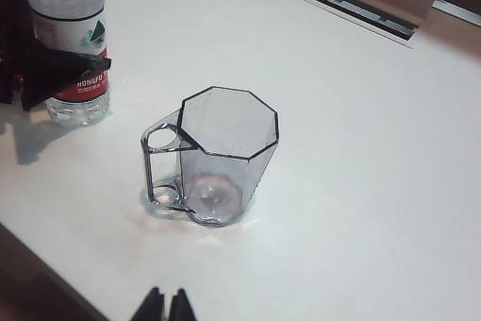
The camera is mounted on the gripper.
Operator: What's the actual width across the mug? In inches, please. Roughly is fine.
Robot: About 4 inches across.
Operator: Give me the range from the camera to the handle. In inches, please. Roughly is fine.
Robot: The depth is 13 inches.
